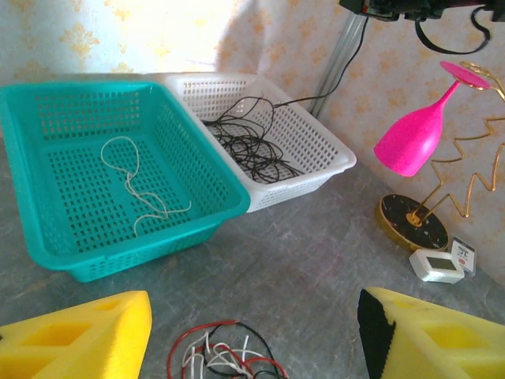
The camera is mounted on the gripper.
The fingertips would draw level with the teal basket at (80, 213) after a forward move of 32.4 cm.
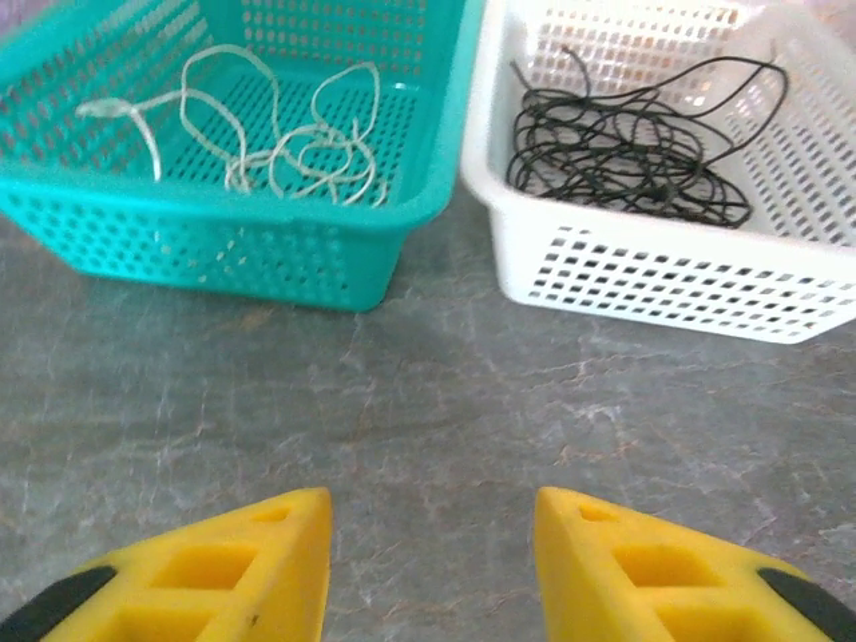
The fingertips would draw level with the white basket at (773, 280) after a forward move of 17.3 cm.
